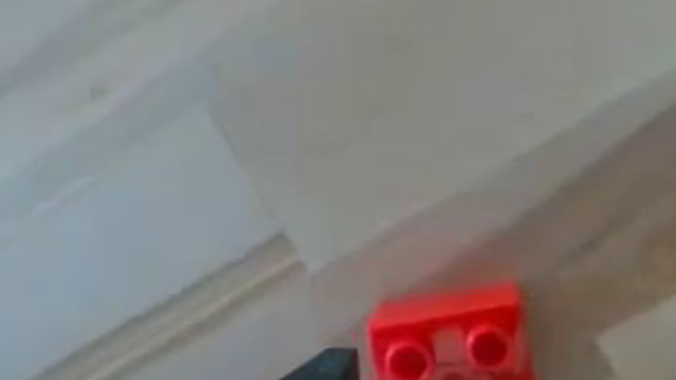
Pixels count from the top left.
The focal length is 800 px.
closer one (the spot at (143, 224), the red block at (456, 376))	The red block at (456, 376).
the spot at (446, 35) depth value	165 millimeters.
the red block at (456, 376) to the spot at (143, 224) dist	75 millimeters.
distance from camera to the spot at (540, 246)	167 millimeters.
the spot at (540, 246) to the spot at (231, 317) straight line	69 millimeters.
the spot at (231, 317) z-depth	179 millimeters.
